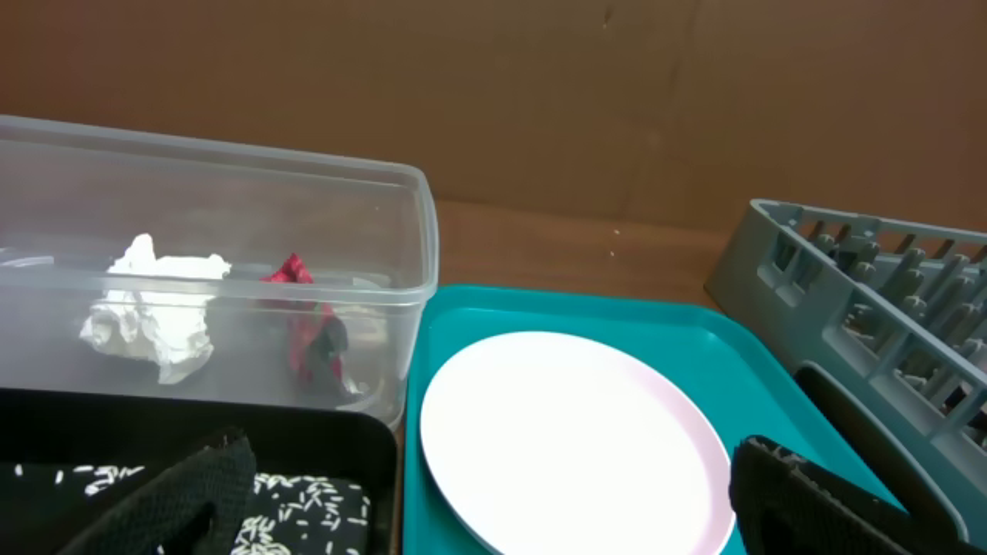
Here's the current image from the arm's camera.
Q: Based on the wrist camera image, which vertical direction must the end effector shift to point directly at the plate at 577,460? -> Down.
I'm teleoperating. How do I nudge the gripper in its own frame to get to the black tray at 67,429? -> 204 millimeters to the left, 96 millimeters down, 109 millimeters forward.
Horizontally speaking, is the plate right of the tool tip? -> Yes.
